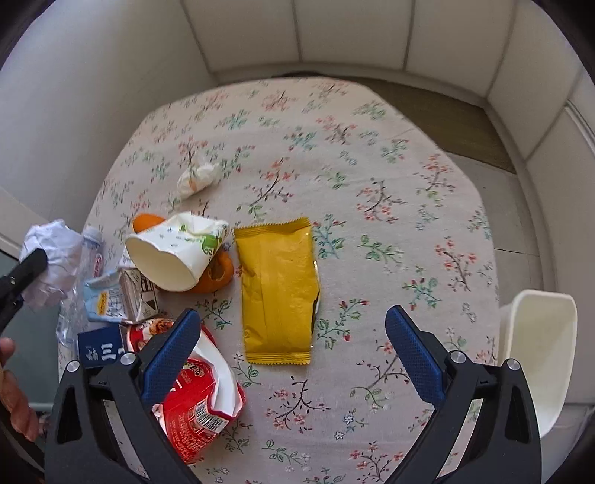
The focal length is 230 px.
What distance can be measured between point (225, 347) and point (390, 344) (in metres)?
0.151

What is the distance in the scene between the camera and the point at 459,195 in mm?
221

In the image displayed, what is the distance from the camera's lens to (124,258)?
22.5 centimetres

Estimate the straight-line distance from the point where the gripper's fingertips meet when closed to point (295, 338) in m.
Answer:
0.059

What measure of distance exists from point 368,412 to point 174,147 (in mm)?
407

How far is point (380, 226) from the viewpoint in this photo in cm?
21.7

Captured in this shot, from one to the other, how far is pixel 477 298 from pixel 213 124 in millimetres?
404

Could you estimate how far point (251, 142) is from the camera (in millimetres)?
269

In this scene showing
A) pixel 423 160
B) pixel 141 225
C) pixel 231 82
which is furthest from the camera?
pixel 231 82

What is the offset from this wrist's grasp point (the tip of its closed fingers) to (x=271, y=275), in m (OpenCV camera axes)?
(-0.020, -0.011, 0.067)

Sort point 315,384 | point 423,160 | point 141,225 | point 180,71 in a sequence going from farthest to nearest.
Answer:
point 180,71, point 423,160, point 141,225, point 315,384

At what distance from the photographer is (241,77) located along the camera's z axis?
791mm

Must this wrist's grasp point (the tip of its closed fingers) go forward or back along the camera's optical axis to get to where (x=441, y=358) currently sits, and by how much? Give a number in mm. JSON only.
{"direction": "back", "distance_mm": 67}

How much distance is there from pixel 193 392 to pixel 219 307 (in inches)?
3.51

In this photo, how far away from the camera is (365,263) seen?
0.207 m

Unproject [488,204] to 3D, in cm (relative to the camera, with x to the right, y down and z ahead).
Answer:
(56.9, -12.1, 47.9)

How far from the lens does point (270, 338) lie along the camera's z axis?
0.178 meters

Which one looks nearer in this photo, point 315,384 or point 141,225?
point 315,384

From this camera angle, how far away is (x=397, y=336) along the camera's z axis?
0.092m

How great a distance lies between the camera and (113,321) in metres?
0.171

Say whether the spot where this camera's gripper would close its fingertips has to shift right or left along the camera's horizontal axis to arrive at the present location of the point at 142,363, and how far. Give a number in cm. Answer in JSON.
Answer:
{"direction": "left", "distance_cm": 5.5}

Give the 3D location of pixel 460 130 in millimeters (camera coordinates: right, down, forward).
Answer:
(602, -416, 582)

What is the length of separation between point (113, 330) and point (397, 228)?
308 mm

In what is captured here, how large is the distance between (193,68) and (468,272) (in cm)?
101.9

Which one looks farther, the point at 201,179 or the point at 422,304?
the point at 201,179

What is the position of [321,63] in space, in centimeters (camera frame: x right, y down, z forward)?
(11.1, -71.9, 68.5)
